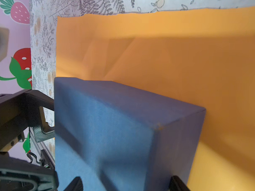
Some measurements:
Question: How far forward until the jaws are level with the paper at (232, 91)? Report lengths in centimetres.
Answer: 3.2 centimetres

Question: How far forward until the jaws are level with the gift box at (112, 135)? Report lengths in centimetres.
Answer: 0.8 centimetres

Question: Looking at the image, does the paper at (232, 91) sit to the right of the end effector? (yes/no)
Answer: yes

